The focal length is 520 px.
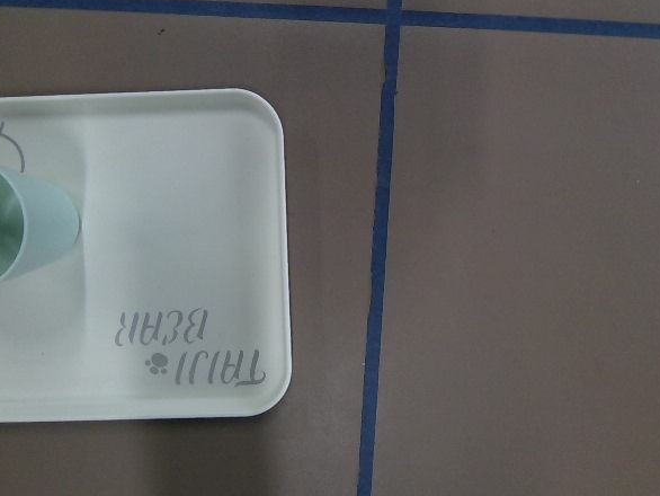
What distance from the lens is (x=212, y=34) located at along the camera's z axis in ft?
1.171

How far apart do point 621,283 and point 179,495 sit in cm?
34.7

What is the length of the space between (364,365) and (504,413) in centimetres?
10.5

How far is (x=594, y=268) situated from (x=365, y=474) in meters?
0.217

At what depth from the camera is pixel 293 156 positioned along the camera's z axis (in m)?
0.361

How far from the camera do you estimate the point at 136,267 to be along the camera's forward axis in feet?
1.195

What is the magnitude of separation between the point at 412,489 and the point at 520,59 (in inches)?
12.28

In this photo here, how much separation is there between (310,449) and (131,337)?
14.9cm

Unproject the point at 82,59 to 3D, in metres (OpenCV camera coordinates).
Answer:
(-0.171, -0.131, 0.357)

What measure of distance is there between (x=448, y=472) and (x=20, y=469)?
306 millimetres

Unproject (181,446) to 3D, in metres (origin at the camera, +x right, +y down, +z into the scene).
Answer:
(-0.105, 0.142, 0.372)

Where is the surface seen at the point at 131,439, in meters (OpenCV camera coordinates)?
(-0.141, 0.136, 0.371)

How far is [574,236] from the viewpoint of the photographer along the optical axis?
1.199ft

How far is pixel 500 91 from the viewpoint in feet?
1.181

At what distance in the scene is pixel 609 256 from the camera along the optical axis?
36.6 cm

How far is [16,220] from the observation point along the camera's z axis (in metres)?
0.359

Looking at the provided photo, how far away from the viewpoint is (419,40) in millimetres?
358

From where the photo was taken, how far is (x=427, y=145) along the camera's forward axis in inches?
14.24
